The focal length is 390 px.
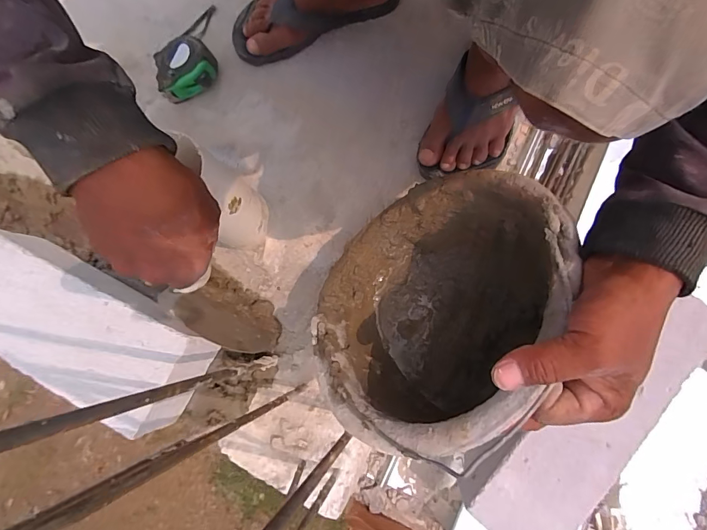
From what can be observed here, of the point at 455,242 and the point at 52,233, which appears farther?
the point at 52,233

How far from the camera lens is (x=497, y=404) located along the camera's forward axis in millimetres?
250

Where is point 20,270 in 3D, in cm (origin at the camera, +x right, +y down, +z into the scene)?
(-32.9, 0.3, 42.4)

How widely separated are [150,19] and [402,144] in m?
0.455

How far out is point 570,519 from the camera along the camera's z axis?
40.9 cm

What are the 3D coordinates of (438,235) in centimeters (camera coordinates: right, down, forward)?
(9.7, -3.4, 42.8)

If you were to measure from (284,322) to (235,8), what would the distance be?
48.3 cm

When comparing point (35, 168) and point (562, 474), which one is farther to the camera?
point (35, 168)

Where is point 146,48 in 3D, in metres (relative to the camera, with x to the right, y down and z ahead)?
(-0.316, -0.337, 0.607)

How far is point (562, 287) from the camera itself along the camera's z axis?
0.836 feet

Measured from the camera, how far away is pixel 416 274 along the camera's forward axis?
0.438 meters

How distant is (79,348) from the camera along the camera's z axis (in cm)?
40.2

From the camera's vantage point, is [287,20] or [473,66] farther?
[287,20]

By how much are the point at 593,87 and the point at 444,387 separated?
353mm

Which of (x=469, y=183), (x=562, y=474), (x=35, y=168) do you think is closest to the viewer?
(x=469, y=183)

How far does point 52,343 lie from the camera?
403mm

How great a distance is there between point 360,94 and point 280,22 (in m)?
0.145

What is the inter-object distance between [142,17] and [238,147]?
284 mm

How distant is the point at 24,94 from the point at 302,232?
0.337 m

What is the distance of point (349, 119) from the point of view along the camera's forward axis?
1.779 ft

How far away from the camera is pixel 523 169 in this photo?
0.581 metres

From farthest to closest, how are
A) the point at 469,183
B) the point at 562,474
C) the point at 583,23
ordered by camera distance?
the point at 562,474 → the point at 469,183 → the point at 583,23

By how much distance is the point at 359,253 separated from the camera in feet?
1.407
